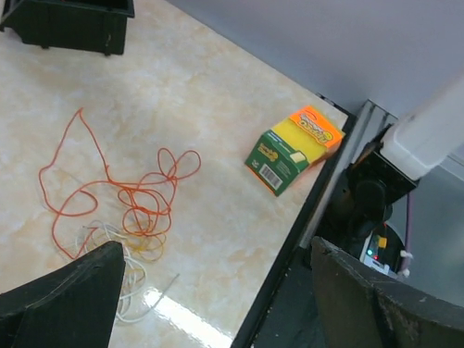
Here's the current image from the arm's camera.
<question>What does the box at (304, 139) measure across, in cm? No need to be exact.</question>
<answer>7 cm.</answer>
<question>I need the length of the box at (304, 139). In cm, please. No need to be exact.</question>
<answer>13 cm.</answer>
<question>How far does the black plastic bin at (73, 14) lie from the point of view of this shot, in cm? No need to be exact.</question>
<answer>50 cm.</answer>
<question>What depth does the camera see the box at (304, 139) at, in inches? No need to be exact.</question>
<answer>19 in.</answer>
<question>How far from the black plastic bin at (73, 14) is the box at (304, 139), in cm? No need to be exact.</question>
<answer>36 cm.</answer>
